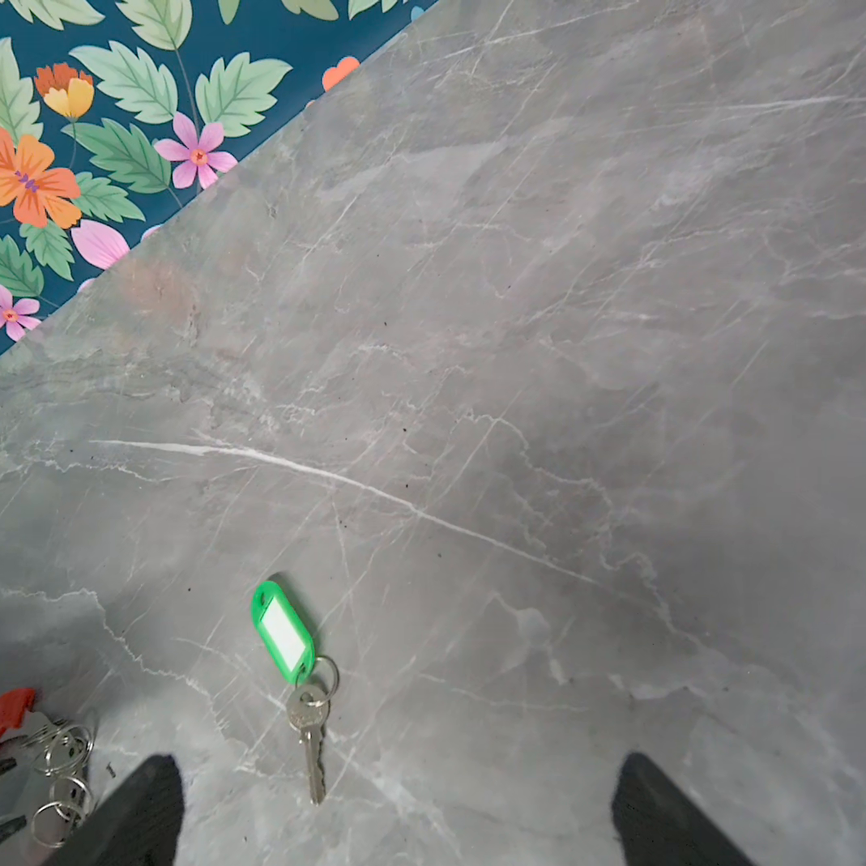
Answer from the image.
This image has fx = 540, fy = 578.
**Question:** What distance along the pointing axis separates the jaws from the key at (x=309, y=700)? Measure in centimeters. Number only.
**Answer:** 9.7

**Question:** sideways offset the key at (x=309, y=700) vs gripper
Measure in centimeters. Number only. Count right as positive.
**Answer:** -3.0

